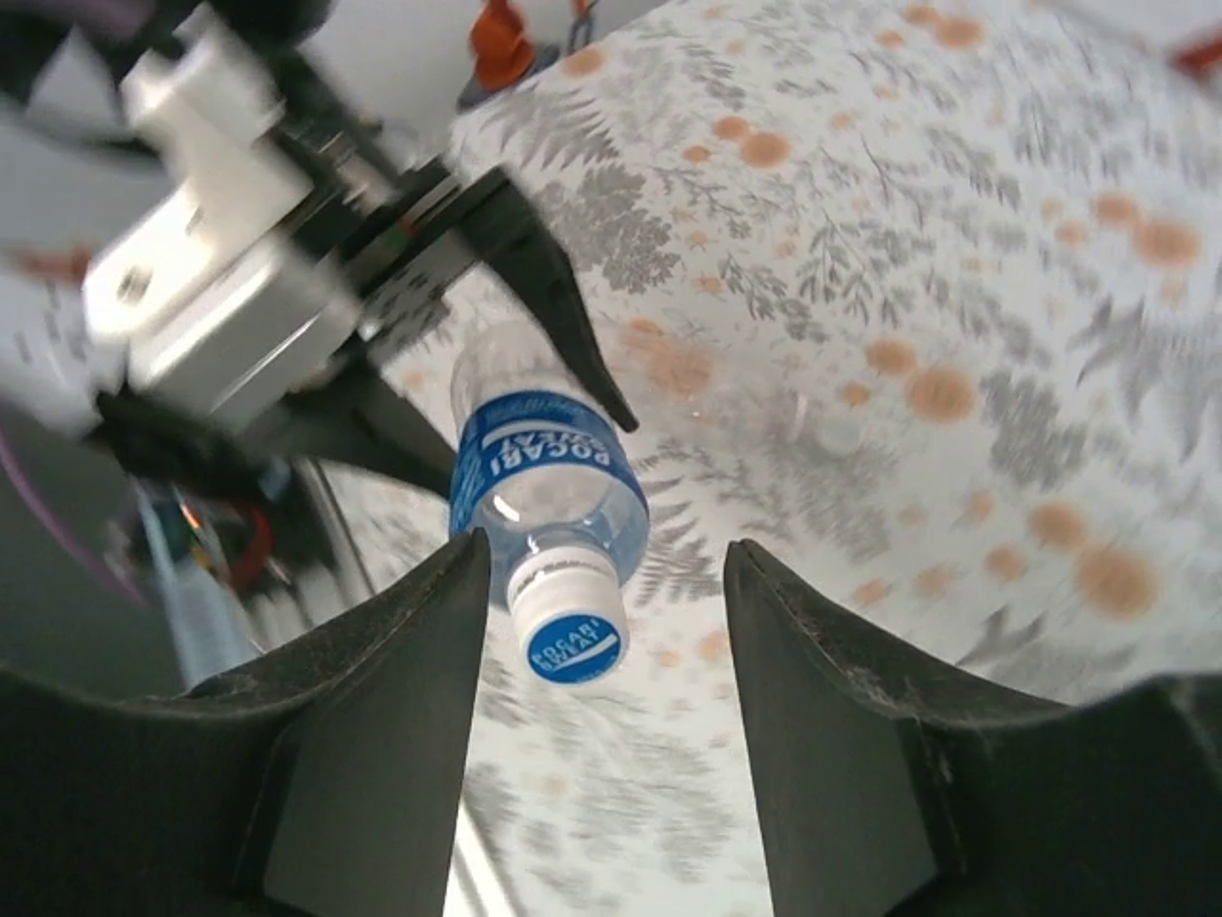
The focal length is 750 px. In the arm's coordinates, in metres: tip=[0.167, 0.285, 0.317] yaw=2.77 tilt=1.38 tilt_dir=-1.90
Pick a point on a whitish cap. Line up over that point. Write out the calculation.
Whitish cap: at (573, 623)
Spot straight below the gripper: (709, 755)
Error right in the picture ≈ -0.016 m
Error up in the picture ≈ -0.002 m
Picture right, in the arm's axes = (cos(yaw), sin(yaw)) = (cos(2.77), sin(2.77)) = (-0.932, 0.363)
Picture up, in the arm's axes = (-sin(yaw), cos(yaw)) = (-0.363, -0.932)
Move = error right × picture right + error up × picture up = -0.016 × (-0.932, 0.363) + (-0.002) × (-0.363, -0.932) = (0.016, -0.004) m
Goal = tip + move = (0.167, 0.285) + (0.016, -0.004) = (0.183, 0.281) m
Length of the move = √(0.016² + (-0.004)²) = 0.016 m
Already lined up (within 0.02 m)? 0.016 < 0.02, so yes
